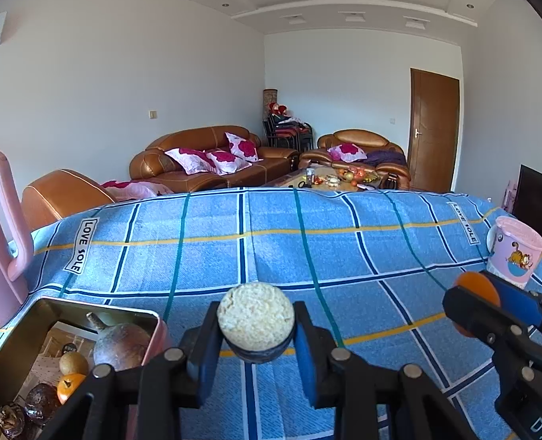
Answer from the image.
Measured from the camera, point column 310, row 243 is 29.9 cm away.
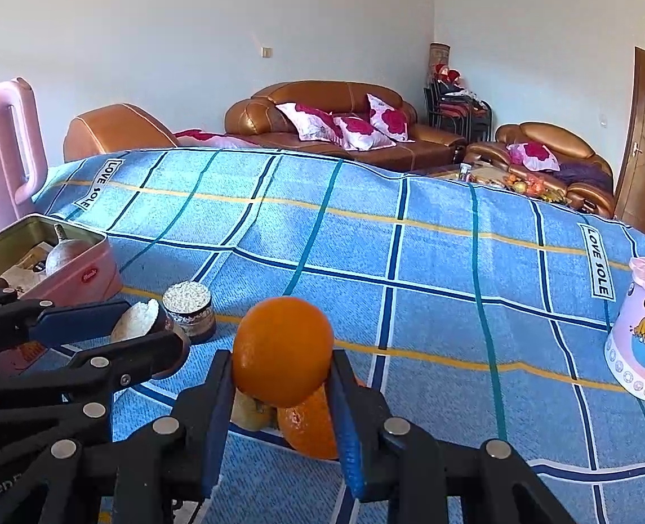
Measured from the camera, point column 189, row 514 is 11.6 cm away.
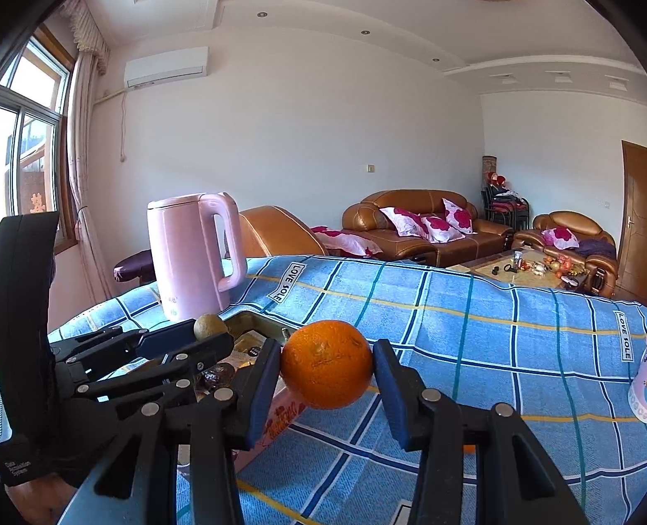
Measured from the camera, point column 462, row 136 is 320.2 cm away.
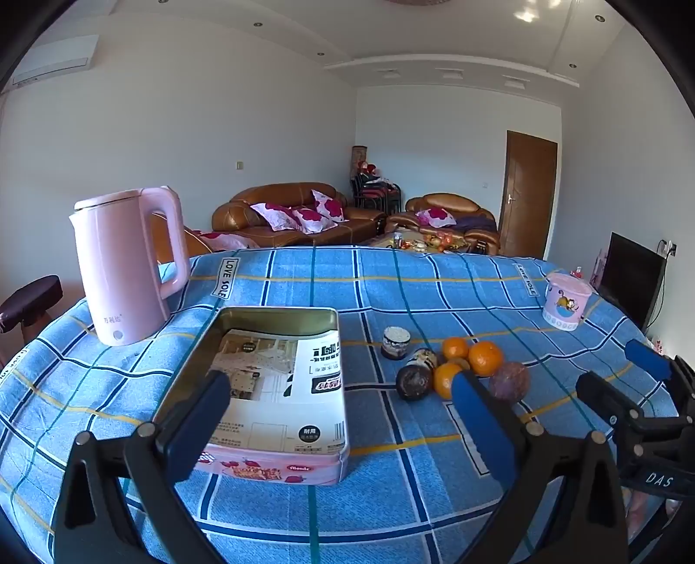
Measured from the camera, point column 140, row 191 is 26.9 cm away.
